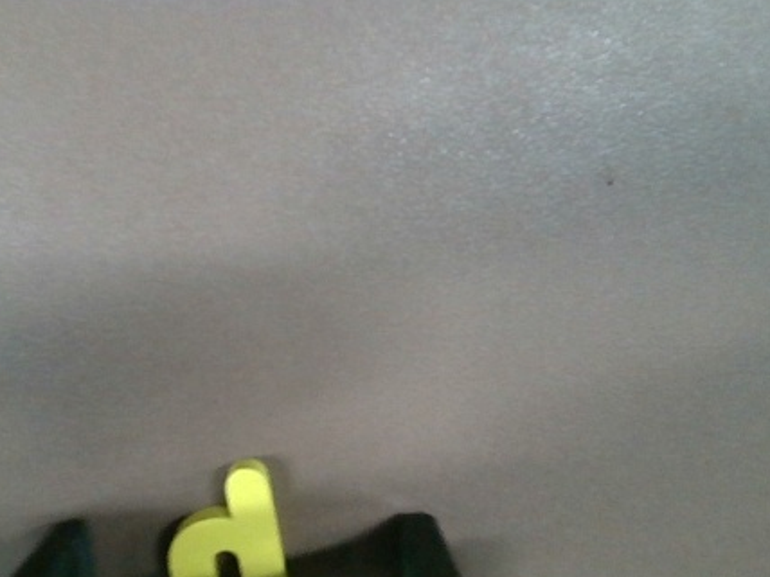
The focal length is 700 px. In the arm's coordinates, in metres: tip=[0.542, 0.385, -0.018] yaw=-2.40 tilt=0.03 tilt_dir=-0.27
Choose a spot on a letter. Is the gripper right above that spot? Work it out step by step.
Letter: at (261, 541)
Where the gripper would land: (245, 538)
Offset right in the image: about 0.005 m
Offset up in the image: about 0.009 m
Image right, in the arm's axes = (cos(yaw), sin(yaw)) = (cos(-2.40), sin(-2.40)) = (-0.737, -0.675)
Image up, in the arm's axes = (-sin(yaw), cos(yaw)) = (0.675, -0.737)
Move = offset right * image right + offset up * image up = 0.005 * (-0.737, -0.675) + 0.009 * (0.675, -0.737) = (0.002, -0.010) m
New position = tip + move = (0.542, 0.385) + (0.002, -0.010) = (0.544, 0.375) m
Distance to move = sqrt(0.002^2 + (-0.010)^2) = 0.010 m
Lined up (within 0.02 m)? 0.010 < 0.02, so yes
